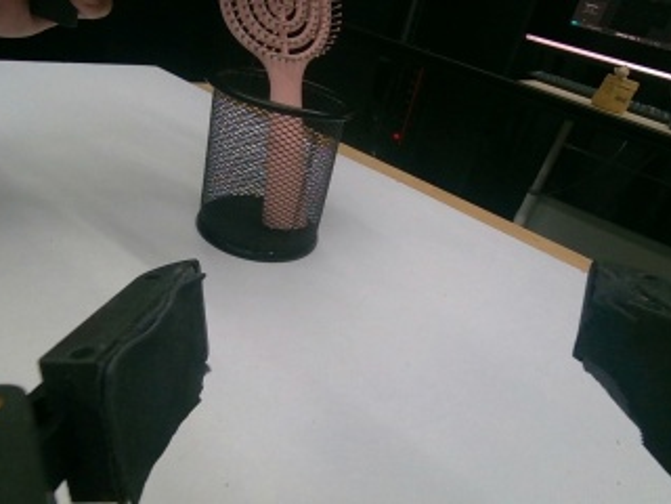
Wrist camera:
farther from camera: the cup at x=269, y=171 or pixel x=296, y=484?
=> the cup at x=269, y=171
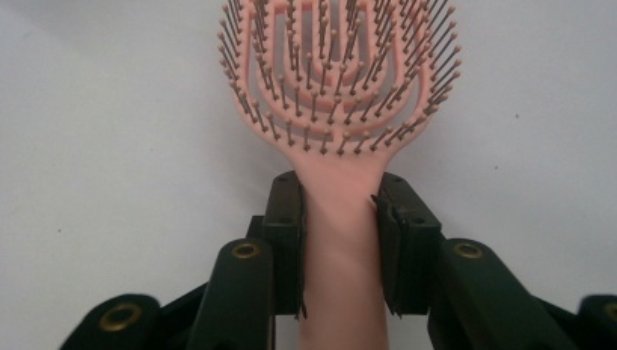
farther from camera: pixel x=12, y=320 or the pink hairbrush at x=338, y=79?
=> pixel x=12, y=320
